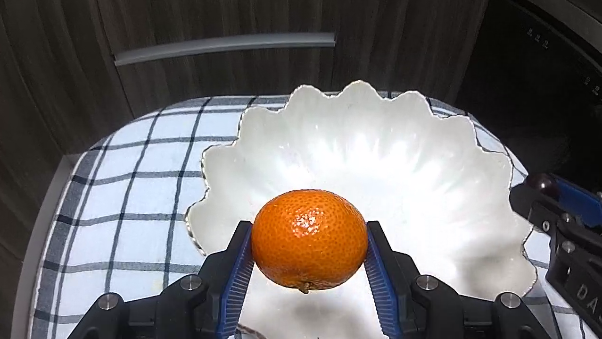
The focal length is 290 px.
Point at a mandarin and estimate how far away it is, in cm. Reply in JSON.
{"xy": [310, 241], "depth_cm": 9.0}
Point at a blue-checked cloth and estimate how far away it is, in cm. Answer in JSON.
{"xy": [119, 236], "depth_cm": 23.0}
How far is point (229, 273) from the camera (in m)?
0.078
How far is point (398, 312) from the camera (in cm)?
6.3
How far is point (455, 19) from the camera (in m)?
0.652
